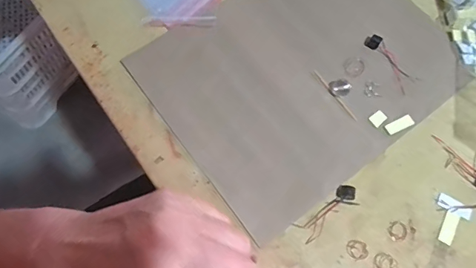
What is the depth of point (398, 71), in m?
0.391
